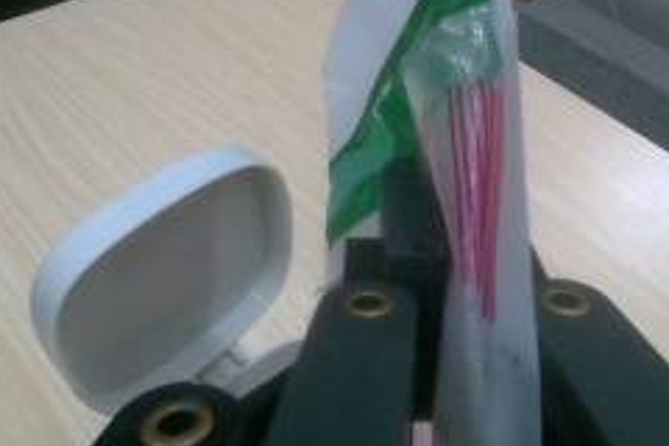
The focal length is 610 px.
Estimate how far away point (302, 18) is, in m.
0.513
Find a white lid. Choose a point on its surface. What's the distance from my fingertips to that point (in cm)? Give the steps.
Where the fingertips would meet: pixel (420, 197), depth ≈ 11.2 cm
White lid: pixel (157, 280), depth ≈ 16.1 cm
Ahead = object depth − fingertip depth = 16.1 − 11.2 = 4.9 cm
Right of the fingertips ≈ -6.6 cm
Down from the fingertips ≈ 2.5 cm
Straight-line distance = √(ahead² + right² + down²) = √(4.9² + (-6.6)² + 2.5²) = 8.6 cm
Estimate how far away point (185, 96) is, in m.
0.430
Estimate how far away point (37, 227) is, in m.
0.343
